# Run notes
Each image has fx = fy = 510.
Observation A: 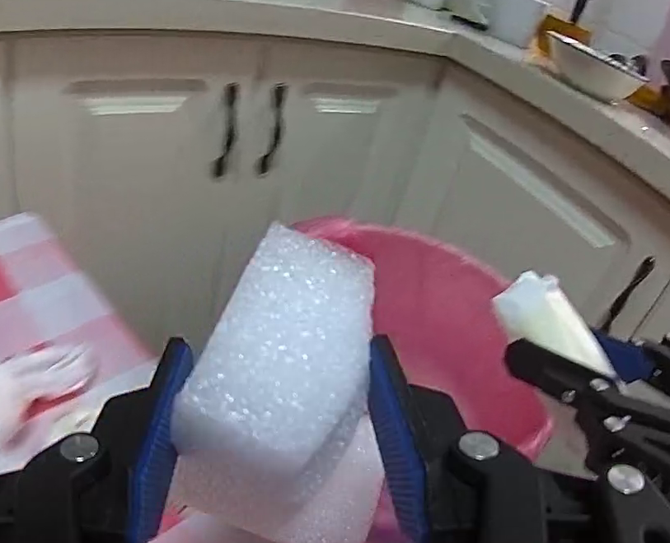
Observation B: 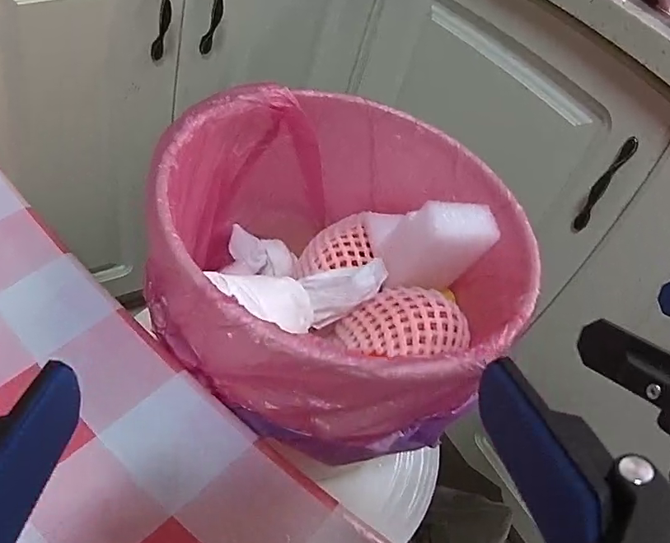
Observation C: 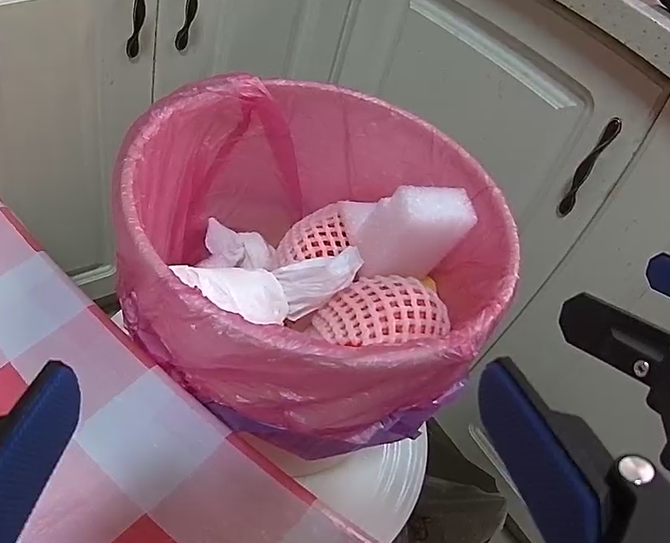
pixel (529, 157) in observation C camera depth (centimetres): 55
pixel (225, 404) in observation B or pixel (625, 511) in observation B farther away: pixel (225, 404) in observation B
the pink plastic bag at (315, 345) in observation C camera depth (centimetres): 21
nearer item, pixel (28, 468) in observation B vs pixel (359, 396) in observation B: pixel (28, 468) in observation B
